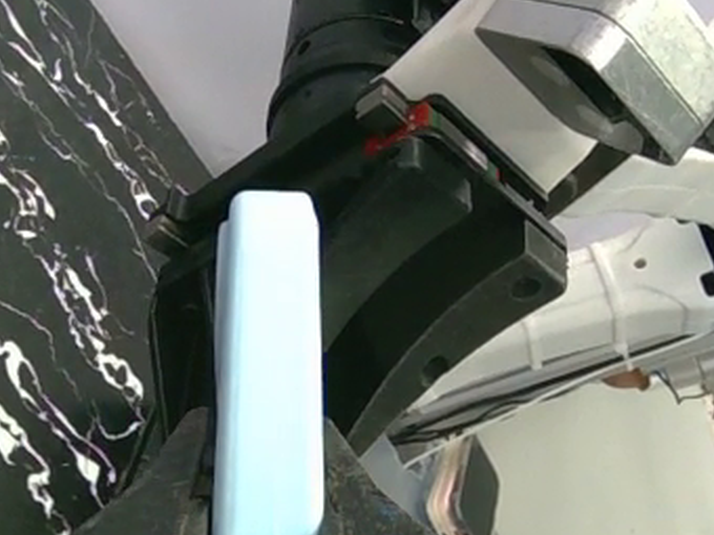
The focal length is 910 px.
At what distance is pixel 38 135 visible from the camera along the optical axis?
57.8 cm

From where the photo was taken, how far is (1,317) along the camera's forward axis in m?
0.478

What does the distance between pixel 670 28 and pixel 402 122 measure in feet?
0.208

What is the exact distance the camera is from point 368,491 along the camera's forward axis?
10.0 centimetres

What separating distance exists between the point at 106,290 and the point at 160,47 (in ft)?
0.889

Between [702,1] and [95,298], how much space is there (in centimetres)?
50.7

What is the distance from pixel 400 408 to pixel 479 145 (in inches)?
2.89

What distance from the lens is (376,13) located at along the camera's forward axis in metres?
0.285

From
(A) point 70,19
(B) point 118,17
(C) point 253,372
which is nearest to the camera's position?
(C) point 253,372

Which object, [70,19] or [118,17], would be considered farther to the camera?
[118,17]

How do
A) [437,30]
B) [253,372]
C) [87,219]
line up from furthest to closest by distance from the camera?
[87,219] > [437,30] > [253,372]

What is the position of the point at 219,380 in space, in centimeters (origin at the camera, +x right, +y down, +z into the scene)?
(-1.6, 1.3, 10.4)

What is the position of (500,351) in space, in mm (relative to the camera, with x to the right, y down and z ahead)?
(85, 51, 556)

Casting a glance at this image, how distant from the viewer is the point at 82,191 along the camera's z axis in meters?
0.597

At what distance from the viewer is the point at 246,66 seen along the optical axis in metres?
0.778

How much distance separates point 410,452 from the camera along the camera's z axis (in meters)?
0.940

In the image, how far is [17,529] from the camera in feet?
1.413

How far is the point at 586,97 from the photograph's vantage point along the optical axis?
202mm

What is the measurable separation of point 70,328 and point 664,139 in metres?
0.411

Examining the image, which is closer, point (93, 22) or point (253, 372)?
point (253, 372)

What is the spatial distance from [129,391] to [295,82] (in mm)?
335

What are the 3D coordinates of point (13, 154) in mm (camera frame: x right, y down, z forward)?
(-211, -70, 545)
